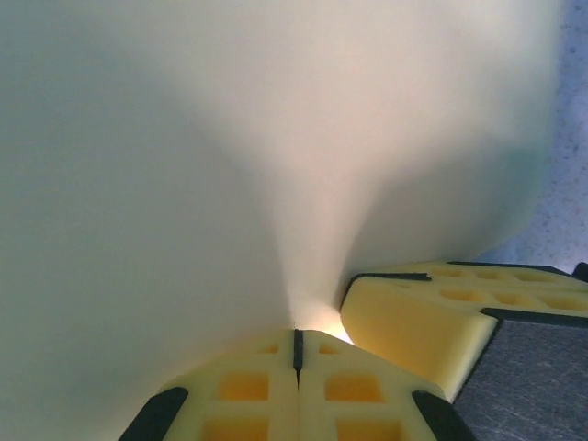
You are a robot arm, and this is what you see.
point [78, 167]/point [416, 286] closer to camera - Point [78, 167].
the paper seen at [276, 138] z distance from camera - 84 mm.
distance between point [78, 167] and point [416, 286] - 84 mm.
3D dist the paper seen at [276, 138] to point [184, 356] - 57 mm.
